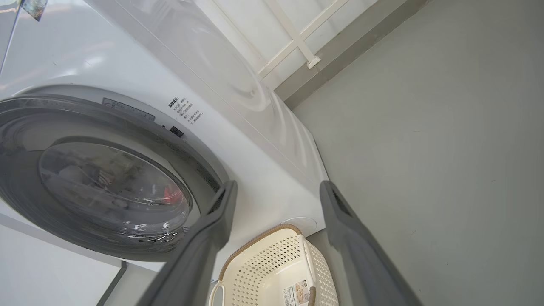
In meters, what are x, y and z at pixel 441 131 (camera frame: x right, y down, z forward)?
(0.433, -0.059, 0.521)

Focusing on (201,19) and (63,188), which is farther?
(201,19)

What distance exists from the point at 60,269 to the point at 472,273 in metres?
1.978

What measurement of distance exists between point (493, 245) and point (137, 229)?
764 millimetres

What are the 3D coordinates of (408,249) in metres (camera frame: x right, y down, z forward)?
(0.284, 0.200, 0.427)

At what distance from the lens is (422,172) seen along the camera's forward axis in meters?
0.496

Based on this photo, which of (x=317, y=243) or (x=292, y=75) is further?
(x=292, y=75)

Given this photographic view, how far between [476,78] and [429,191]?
1.146 feet

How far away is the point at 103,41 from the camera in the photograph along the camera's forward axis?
26.9cm

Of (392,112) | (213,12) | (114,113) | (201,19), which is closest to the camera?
(114,113)

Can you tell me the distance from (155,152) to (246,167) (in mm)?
164

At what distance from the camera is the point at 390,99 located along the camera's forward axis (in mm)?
708

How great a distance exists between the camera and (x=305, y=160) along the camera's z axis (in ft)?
1.904

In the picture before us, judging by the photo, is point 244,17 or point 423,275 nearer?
point 423,275

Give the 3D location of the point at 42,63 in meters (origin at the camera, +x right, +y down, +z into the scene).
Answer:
(-0.329, -0.129, 0.277)

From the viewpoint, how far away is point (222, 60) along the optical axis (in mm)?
493

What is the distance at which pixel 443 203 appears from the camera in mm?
428

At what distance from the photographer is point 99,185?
51.7 centimetres

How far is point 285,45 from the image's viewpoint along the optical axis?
1098 mm

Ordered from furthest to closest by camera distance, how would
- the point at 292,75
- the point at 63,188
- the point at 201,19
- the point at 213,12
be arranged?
the point at 292,75 > the point at 213,12 > the point at 201,19 > the point at 63,188

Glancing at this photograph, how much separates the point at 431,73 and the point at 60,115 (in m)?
0.911

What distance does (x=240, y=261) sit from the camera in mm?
595

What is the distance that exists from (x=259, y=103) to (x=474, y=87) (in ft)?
1.842
